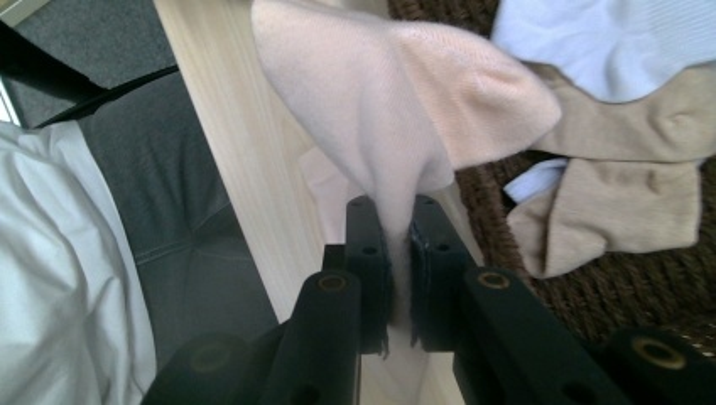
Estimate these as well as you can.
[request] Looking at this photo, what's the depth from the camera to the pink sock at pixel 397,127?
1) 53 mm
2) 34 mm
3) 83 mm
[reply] 3
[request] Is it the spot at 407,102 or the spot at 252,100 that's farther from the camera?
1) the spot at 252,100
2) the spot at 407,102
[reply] 1
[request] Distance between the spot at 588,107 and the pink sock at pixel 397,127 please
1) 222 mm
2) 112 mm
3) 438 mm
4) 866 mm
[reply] 1
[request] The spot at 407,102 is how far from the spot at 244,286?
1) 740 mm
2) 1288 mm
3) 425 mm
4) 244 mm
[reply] 3
